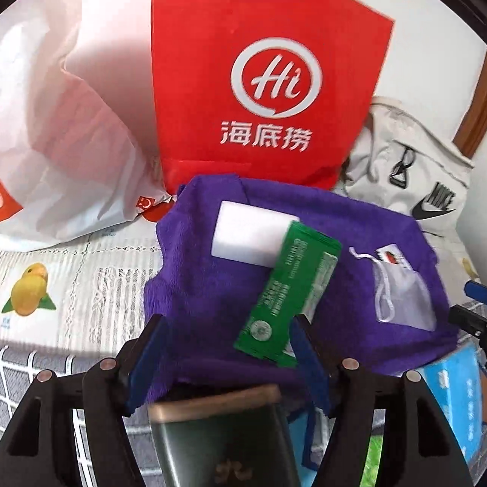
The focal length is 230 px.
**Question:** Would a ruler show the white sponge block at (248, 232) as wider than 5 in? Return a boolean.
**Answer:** false

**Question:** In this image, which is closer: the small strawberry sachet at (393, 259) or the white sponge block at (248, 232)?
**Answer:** the white sponge block

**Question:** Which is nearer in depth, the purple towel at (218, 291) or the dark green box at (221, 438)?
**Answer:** the dark green box

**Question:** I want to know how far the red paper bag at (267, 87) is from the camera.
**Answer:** around 6.7 in

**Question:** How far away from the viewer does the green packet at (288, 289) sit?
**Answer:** around 7.7 in

